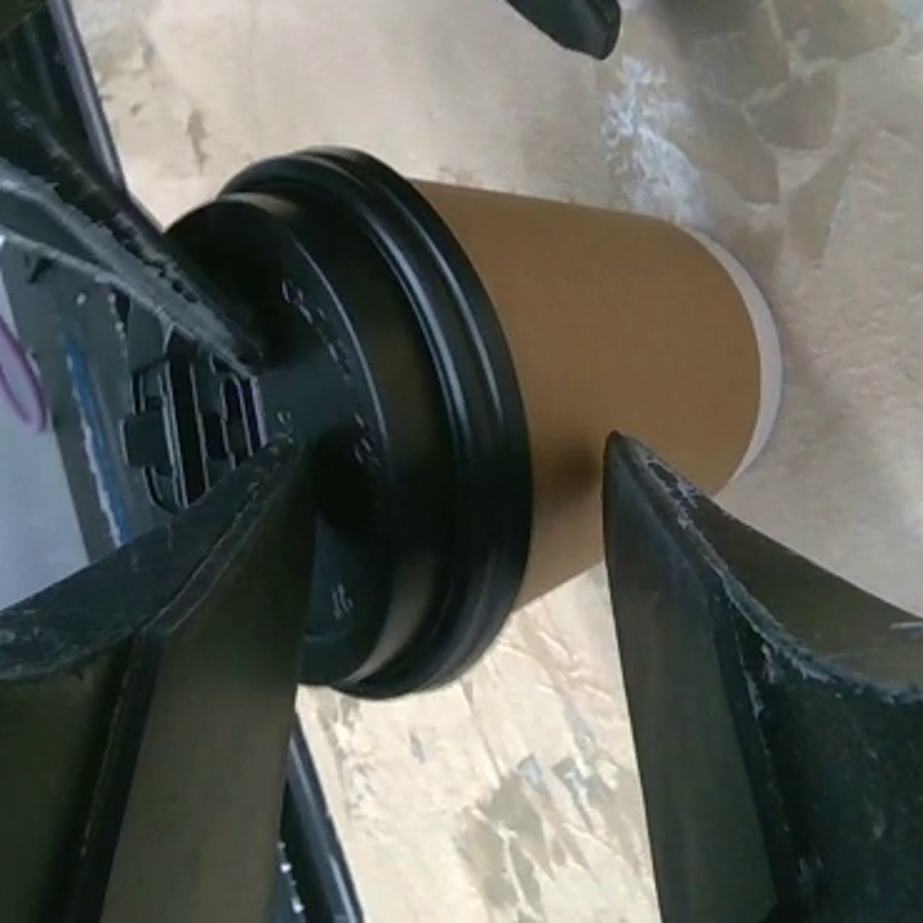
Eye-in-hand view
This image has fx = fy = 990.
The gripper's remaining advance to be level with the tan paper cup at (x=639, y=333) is 2.3cm.
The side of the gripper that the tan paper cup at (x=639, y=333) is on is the right.
